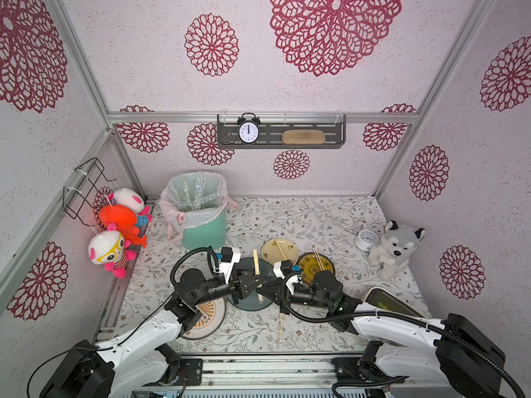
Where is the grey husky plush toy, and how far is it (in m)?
(390, 255), 0.863 m
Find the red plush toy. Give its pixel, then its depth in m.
(123, 217), 0.910 m
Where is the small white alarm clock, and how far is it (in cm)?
(366, 238), 103.6 cm
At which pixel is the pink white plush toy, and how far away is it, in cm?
(125, 197), 95.4 cm
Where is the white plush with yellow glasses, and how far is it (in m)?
(109, 248), 0.802 m
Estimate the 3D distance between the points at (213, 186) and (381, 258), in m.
0.692
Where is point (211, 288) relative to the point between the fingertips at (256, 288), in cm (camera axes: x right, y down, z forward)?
-11.8, -1.7, -6.3
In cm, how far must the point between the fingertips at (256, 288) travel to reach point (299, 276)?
13.6
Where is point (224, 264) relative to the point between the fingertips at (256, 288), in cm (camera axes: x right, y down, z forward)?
-8.3, -8.1, -7.8
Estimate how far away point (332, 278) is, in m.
0.609
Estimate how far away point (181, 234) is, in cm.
89.5
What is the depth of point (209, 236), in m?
0.842
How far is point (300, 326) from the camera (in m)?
0.849
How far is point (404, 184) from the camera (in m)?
1.082
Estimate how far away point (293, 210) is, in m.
1.191
